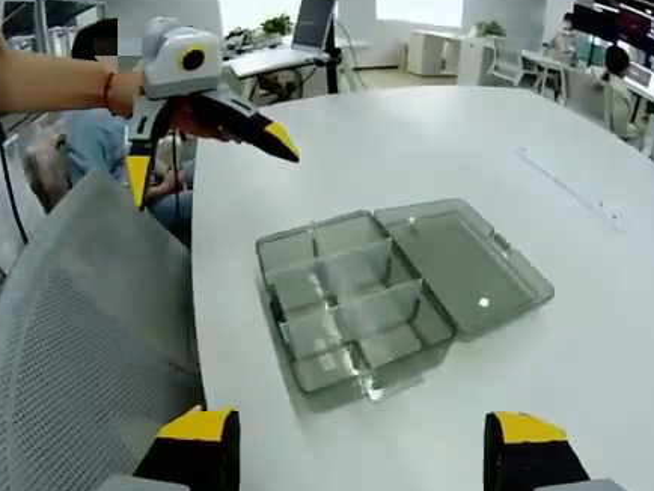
Say the depth of the point at (555, 351). Use centimeters.
Answer:
21.6 cm
What depth would a depth sensor at the camera report for the point at (568, 149) in centimeters?
Answer:
53.8 cm
How far does the point at (564, 74) lie from the point of view of this shot in centimeters?
Answer:
145.6 cm
Which is nearer to the camera, would you say: the point at (455, 125) or the point at (318, 457)?
Answer:
the point at (318, 457)
